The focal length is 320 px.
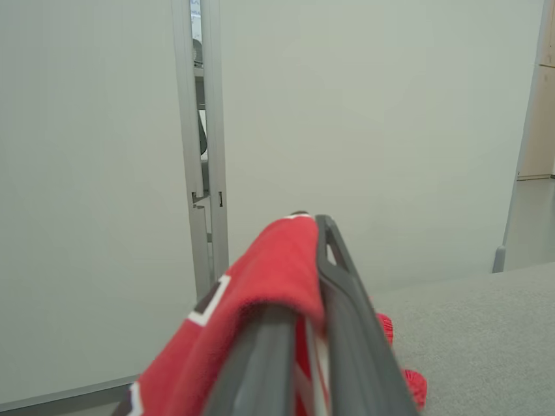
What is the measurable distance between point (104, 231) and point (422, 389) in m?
0.626

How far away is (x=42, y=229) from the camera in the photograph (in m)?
0.636

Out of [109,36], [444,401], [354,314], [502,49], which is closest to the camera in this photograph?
[354,314]

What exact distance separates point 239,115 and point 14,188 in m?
0.439

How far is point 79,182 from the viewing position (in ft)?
2.079

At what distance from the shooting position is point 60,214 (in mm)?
638

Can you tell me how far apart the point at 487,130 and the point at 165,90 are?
886 millimetres

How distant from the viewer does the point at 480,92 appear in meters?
0.850

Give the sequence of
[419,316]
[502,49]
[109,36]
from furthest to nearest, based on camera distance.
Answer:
1. [502,49]
2. [109,36]
3. [419,316]

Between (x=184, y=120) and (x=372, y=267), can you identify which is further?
(x=372, y=267)

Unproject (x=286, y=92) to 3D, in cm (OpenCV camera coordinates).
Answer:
(2.2, -25.6, 69.9)

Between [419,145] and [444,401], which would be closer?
[444,401]

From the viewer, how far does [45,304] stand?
673mm

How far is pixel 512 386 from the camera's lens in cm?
34.1

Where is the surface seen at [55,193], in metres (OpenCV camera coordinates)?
(-0.420, -0.028, 0.626)

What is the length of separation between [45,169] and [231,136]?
0.350 metres

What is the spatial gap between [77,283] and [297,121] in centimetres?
57.7

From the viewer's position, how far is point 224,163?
70.6 centimetres

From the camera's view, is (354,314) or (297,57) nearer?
(354,314)

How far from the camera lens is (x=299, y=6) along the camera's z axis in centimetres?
65.3

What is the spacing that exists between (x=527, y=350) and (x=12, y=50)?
91.5 cm

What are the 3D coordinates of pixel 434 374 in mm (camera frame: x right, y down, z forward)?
(186, 198, 367)

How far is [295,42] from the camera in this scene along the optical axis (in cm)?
67.3
